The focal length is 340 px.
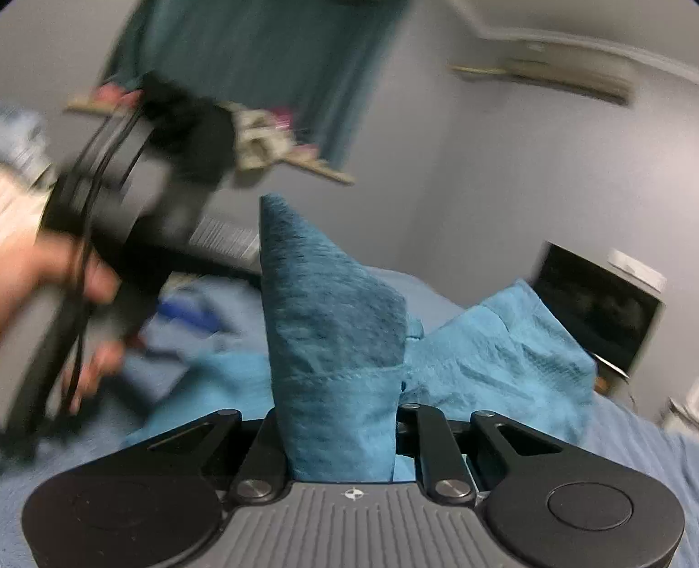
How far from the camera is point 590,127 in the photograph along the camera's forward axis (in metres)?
1.851

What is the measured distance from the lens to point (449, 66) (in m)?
2.356

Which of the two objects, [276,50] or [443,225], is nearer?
[276,50]

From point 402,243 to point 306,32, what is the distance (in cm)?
185.1

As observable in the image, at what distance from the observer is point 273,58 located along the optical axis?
1792 mm

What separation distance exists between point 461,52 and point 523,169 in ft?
3.940

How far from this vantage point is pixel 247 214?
205.3 centimetres

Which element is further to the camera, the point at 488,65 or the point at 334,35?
the point at 488,65

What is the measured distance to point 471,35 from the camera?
2.311 meters

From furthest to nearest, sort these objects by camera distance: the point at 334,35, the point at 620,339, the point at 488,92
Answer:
1. the point at 488,92
2. the point at 334,35
3. the point at 620,339

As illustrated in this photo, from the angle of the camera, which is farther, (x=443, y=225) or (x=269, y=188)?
(x=443, y=225)

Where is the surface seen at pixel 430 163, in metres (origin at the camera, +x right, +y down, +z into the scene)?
(0.670, -1.020, 2.671)

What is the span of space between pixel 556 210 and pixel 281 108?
200.4 centimetres

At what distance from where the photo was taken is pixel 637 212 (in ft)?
5.306

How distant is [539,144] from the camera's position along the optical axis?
216.3 centimetres

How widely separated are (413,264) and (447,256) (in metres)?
0.335

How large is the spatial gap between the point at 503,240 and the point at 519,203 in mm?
321

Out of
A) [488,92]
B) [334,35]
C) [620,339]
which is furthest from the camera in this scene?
[488,92]

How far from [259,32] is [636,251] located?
2780 millimetres

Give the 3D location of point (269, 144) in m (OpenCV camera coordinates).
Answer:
(-0.463, -0.809, 1.815)

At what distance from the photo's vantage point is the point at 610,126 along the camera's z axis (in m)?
1.726

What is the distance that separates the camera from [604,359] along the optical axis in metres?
1.606

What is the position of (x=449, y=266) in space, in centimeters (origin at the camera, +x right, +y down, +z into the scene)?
(80.1, -15.0, 264.9)
